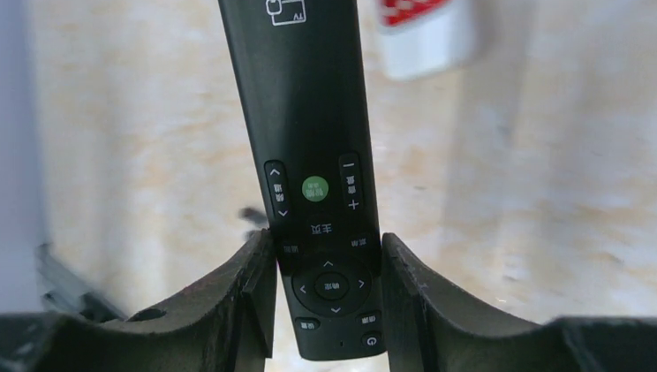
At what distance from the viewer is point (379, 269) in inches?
5.53

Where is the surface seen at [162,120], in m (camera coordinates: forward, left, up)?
(0.409, 0.175, 0.069)

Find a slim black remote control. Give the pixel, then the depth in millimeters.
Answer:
(305, 105), 117 millimeters

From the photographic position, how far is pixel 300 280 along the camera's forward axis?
14.1 centimetres

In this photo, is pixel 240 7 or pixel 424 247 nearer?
pixel 240 7

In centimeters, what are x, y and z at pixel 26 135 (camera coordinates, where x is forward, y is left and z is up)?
(68.5, 53.3, 8.9)

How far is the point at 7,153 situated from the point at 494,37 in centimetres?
79.5

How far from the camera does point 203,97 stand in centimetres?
36.1

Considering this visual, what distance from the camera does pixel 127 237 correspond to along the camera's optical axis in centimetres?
49.9

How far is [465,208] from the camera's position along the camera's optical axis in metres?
0.222

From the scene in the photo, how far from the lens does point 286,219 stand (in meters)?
0.132

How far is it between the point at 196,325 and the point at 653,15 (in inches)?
8.38

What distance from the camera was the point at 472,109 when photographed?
21.2 cm

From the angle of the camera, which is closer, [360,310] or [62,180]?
[360,310]

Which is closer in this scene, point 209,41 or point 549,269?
point 549,269

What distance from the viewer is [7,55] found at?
0.645 m

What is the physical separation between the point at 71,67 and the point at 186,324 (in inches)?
23.89

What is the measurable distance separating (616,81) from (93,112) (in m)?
0.562
